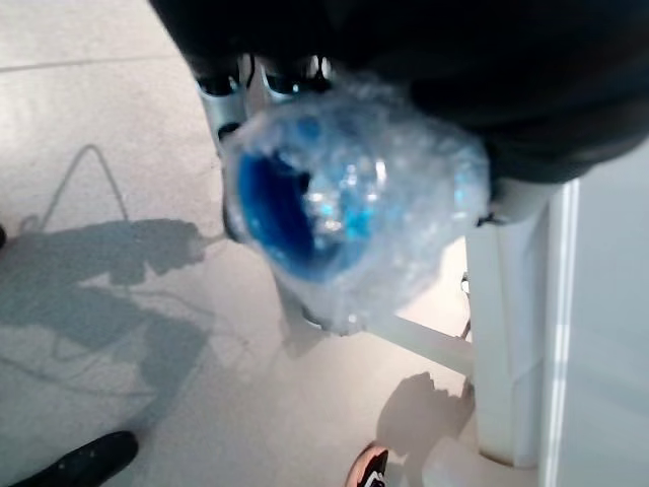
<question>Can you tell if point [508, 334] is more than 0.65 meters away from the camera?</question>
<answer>no</answer>
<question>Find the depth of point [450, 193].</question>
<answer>0.084 meters</answer>
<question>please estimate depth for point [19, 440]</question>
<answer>0.440 meters</answer>
